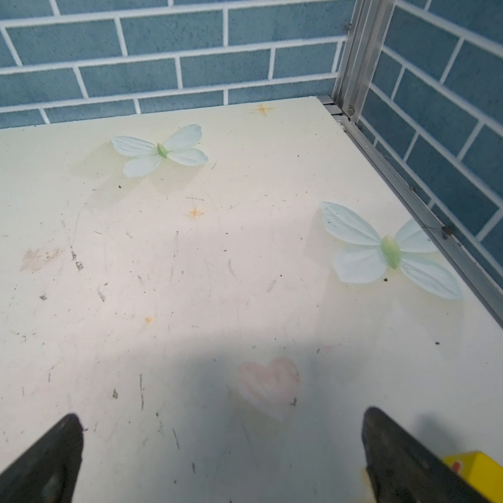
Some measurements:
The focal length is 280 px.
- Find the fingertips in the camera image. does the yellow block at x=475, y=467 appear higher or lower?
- lower
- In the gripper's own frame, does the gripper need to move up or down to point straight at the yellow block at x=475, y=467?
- down
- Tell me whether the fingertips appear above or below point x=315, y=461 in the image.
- above
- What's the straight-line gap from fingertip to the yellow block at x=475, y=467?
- 4.4 in
